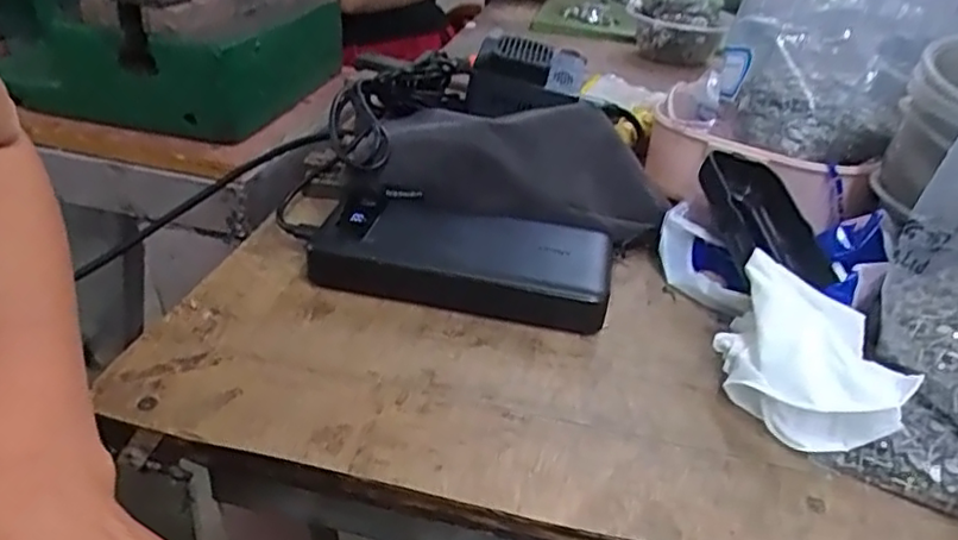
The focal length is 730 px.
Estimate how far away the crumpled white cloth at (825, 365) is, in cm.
32.6
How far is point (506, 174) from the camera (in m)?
0.430
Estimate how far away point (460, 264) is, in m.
0.383
